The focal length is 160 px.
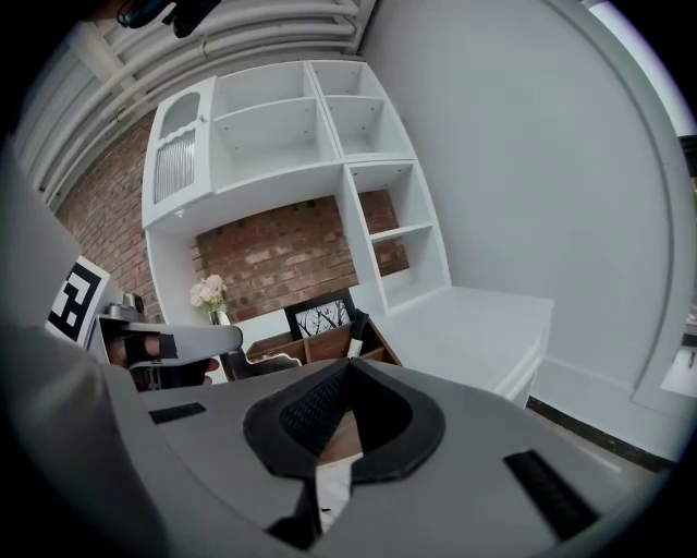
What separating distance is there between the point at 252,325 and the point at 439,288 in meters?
0.79

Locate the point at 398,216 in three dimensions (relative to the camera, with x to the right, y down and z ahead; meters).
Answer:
(0.222, -0.286, 0.727)

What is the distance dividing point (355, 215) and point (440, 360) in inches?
18.17

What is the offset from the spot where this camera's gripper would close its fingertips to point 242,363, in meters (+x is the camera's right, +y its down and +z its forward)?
(-0.107, 0.037, 0.036)

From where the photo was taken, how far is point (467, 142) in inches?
19.21

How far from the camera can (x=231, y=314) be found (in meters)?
0.68

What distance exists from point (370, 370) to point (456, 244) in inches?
34.19

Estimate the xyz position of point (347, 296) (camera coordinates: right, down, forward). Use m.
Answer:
(-0.004, 0.033, 0.272)

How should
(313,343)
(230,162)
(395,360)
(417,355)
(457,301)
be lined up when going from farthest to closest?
(230,162)
(457,301)
(417,355)
(313,343)
(395,360)

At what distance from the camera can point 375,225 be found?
82.1cm

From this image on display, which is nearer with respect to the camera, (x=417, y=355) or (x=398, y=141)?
(x=417, y=355)

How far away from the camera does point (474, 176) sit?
0.53m

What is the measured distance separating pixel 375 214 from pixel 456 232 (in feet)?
1.39

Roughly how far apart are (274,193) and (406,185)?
0.51m

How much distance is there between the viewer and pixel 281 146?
62.6 centimetres

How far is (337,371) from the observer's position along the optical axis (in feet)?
0.29

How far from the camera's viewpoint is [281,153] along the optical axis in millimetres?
630

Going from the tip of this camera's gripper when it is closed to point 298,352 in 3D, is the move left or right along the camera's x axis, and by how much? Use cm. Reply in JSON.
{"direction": "left", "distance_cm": 6.6}

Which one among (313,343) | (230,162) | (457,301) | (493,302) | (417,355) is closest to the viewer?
(313,343)

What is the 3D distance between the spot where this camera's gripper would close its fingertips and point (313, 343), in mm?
127

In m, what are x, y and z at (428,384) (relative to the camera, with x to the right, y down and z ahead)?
(0.038, 0.052, 0.068)

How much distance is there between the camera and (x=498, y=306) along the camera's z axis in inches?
13.92

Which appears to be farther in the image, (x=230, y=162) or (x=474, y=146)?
(x=230, y=162)

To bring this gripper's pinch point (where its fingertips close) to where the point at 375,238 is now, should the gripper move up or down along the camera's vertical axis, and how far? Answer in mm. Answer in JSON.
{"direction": "up", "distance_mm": 176}

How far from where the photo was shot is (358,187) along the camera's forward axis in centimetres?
64.9

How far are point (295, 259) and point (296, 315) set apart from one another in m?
0.53

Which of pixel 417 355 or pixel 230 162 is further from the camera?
pixel 230 162
